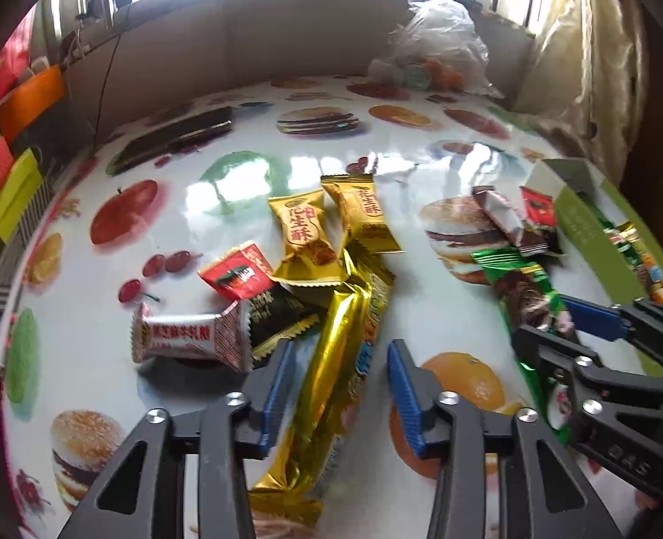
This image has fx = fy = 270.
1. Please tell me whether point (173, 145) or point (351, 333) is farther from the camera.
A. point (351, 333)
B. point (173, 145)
B
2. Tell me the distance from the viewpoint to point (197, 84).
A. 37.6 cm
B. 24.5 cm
A
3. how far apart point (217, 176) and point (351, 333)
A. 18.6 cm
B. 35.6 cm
A
